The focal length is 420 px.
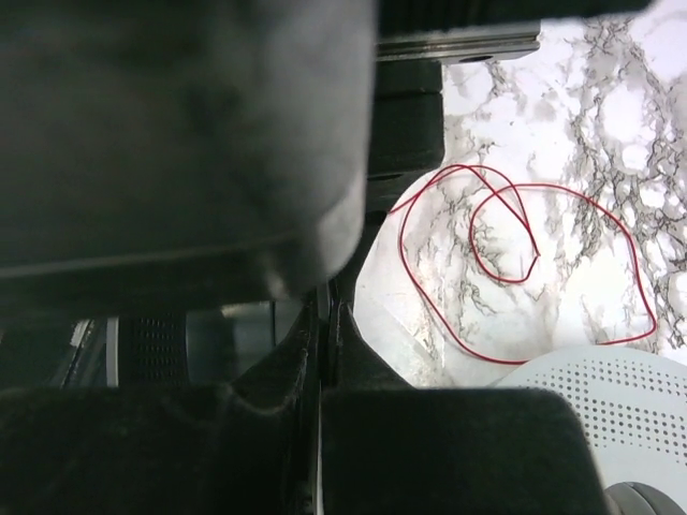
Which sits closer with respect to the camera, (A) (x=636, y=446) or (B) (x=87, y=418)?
(B) (x=87, y=418)

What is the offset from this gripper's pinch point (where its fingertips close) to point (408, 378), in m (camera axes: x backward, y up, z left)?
(-0.158, -0.067, -0.051)

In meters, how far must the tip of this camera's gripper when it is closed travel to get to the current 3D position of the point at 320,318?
0.019

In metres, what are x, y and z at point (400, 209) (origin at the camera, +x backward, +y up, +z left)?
(-0.369, 0.044, -0.048)

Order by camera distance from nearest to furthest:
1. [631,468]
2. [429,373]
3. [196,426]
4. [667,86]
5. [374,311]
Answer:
[196,426], [631,468], [429,373], [374,311], [667,86]

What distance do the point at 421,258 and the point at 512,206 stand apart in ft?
0.319

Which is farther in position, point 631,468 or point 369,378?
point 631,468

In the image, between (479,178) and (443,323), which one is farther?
(479,178)

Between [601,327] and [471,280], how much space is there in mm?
103

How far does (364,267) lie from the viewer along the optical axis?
34.6 centimetres

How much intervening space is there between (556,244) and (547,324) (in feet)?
0.239

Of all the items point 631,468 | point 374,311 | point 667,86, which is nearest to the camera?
point 631,468

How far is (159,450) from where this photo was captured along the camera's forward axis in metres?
0.031

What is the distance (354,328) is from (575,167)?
0.356 m

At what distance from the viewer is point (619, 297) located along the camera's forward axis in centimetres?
33.0

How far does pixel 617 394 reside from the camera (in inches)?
9.28

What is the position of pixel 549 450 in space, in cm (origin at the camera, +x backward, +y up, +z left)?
(-3.1, -1.4, -1.5)

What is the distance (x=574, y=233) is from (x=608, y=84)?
0.629 ft

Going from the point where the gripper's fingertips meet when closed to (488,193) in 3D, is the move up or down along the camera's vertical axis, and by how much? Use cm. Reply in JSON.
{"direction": "up", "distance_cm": 7.9}

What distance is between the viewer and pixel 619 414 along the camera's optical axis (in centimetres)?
23.3

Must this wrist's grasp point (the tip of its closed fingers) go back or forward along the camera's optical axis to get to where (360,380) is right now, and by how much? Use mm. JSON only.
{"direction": "back", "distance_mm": 67}

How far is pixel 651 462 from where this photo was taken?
221mm

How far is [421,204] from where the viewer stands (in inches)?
14.65

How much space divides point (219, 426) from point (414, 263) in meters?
0.320

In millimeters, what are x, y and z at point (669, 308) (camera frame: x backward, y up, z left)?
(-325, -38, -252)

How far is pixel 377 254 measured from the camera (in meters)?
0.351

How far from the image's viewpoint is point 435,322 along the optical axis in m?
0.325
